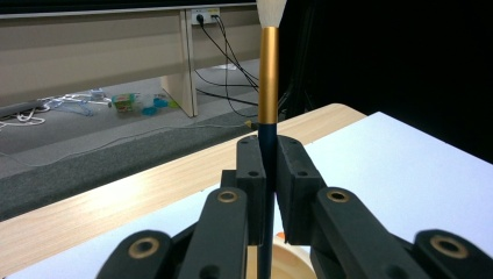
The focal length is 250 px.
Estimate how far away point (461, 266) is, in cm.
4.9
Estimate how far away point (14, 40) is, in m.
1.044
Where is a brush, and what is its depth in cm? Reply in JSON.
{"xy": [269, 119], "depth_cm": 9.4}
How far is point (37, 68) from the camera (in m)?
1.139
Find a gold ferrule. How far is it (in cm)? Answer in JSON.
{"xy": [271, 43], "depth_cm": 8.6}
